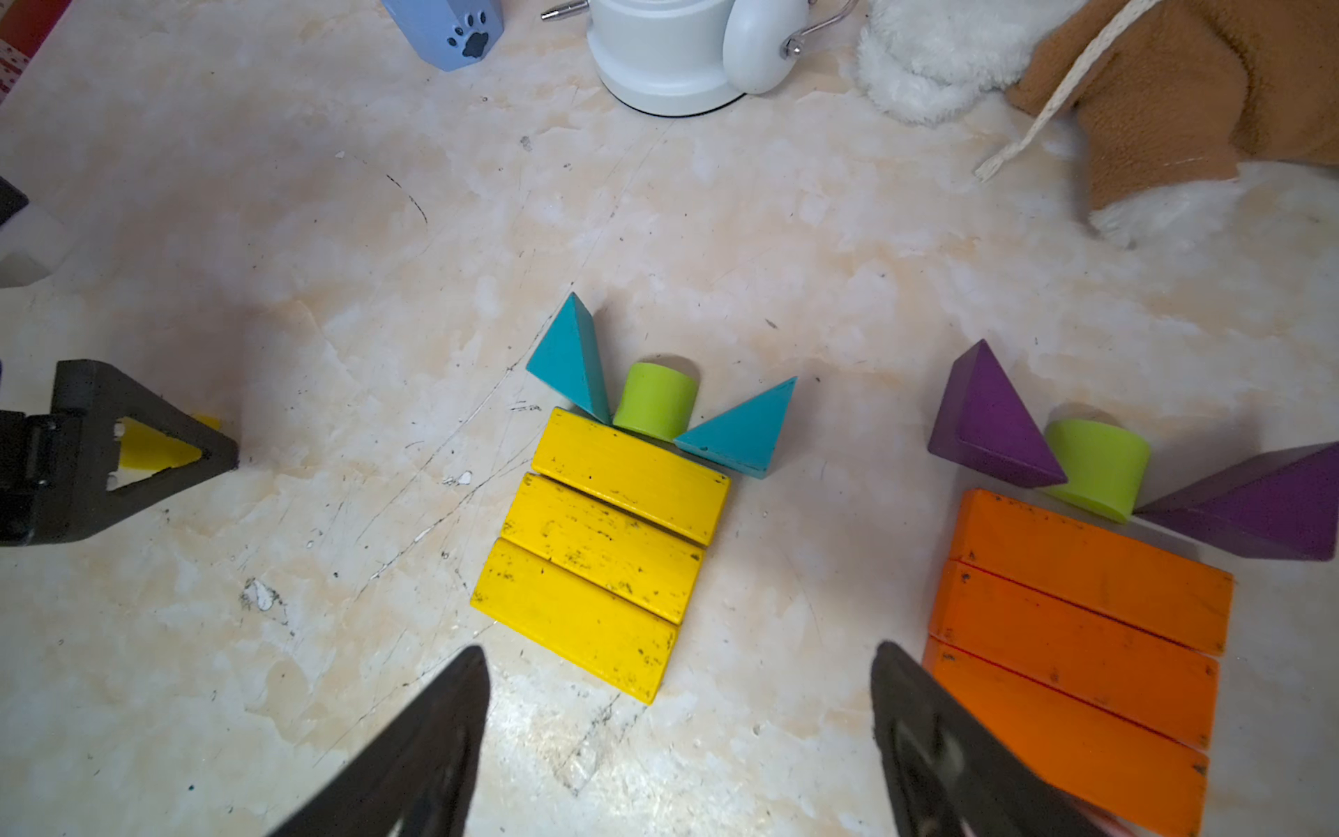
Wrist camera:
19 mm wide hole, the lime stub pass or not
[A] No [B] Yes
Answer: A
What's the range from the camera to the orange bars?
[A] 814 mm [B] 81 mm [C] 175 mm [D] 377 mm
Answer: C
